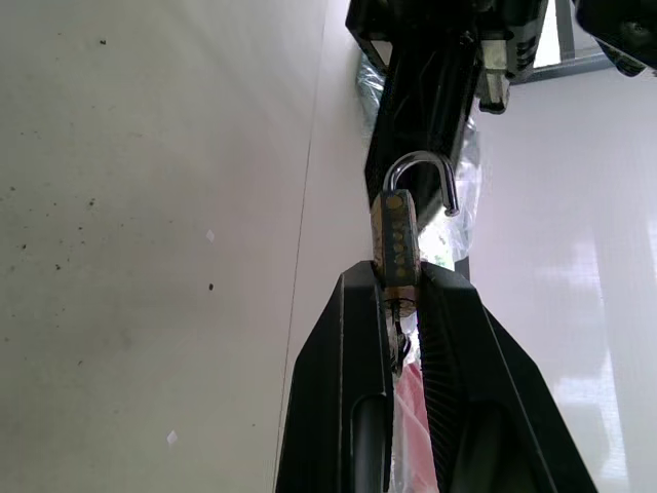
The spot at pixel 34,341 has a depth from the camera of 123mm.
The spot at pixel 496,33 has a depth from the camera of 115mm.
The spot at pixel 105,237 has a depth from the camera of 150mm.
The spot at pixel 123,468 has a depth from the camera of 150mm.
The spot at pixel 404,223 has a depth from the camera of 93mm.
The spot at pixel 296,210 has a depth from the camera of 313mm.
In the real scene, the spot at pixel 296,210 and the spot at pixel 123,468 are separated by 205mm, point to point.
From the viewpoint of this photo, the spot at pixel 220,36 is 229mm away.
